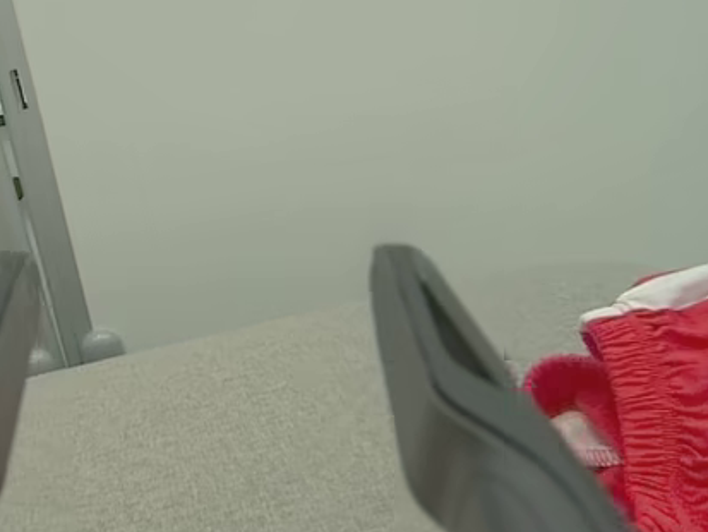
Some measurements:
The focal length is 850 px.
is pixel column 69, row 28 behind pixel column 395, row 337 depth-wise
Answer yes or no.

yes

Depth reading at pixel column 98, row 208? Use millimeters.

Depth: 746mm.

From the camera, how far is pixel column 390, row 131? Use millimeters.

Looks like 802mm.

